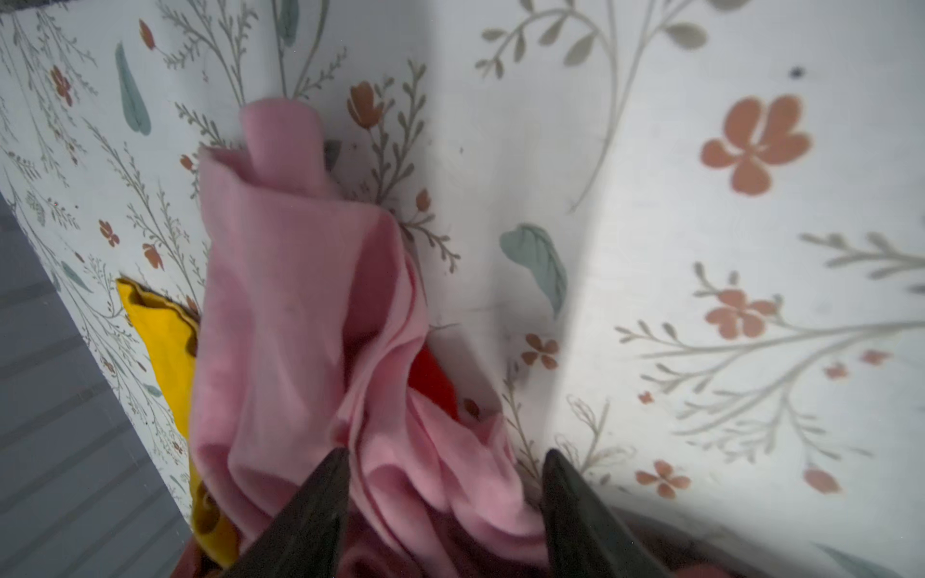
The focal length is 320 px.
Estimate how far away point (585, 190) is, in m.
0.080
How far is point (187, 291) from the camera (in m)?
0.182
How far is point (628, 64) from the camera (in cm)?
6.8
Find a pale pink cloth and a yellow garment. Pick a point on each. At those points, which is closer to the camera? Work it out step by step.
Pale pink cloth: at (313, 332), depth ≈ 9.1 cm
Yellow garment: at (165, 326), depth ≈ 20.1 cm
Compare the depths: 9.1 < 20.1
Closer: pale pink cloth
